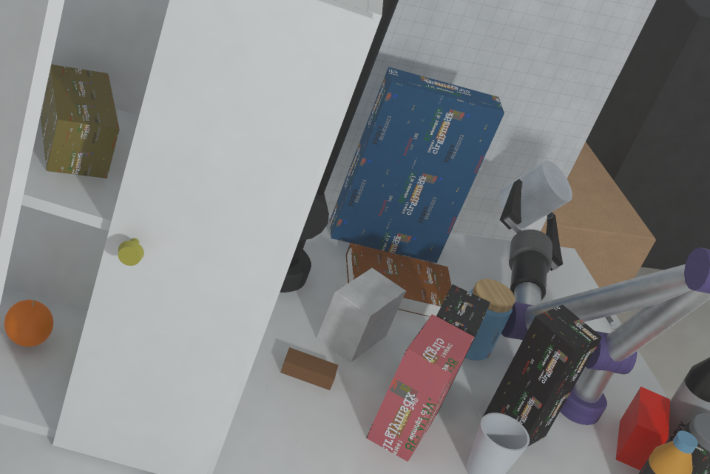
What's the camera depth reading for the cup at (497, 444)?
The depth is 1.59m.
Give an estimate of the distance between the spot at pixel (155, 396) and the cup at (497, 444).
~0.47m
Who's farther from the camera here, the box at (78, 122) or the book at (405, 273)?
The farther one is the book.
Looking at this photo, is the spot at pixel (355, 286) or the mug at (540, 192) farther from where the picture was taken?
The mug at (540, 192).
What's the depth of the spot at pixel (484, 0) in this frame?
Maybe 2.04m.
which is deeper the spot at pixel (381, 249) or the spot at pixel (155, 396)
The spot at pixel (381, 249) is further away.
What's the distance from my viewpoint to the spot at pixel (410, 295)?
I'd estimate 1.91m.
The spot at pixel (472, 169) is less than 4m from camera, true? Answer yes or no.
yes
